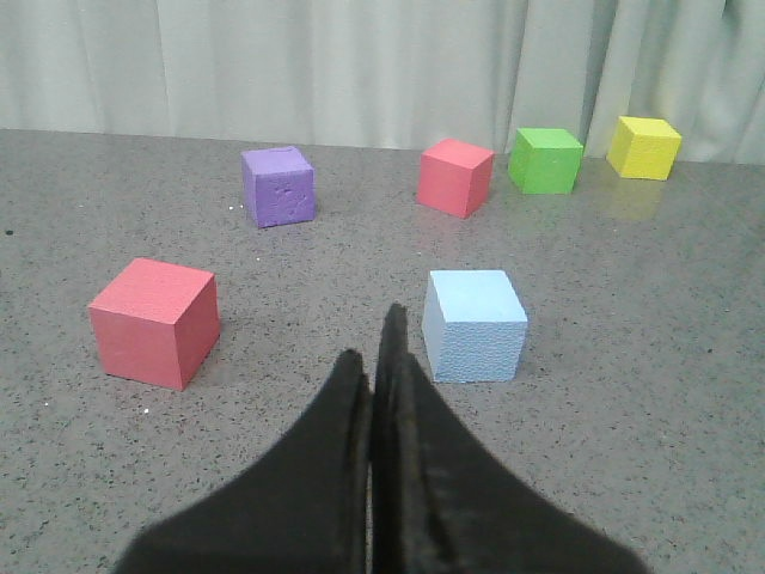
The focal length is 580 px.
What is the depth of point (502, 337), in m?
0.410
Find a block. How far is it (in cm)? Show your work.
Location: (155, 322)
Edge pixels: (88, 307), (218, 336)
Span in pixels = sqrt((218 - 88)**2 + (336 - 307)**2) = 133 px
Real span ~ 9.3 cm
Distance from the camera = focal length * real span / span in pixels = 580 * 9.3 / 133 = 40.6 cm
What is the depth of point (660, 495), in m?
0.365
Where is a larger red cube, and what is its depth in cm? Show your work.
Location: (456, 168)
Edge pixels: (444, 211), (464, 142)
Span in pixels = sqrt((464 - 444)**2 + (211 - 142)**2) = 72 px
Real span ~ 8.0 cm
Distance from the camera = focal length * real span / span in pixels = 580 * 8.0 / 72 = 64.4 cm
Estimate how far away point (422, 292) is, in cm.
52.1
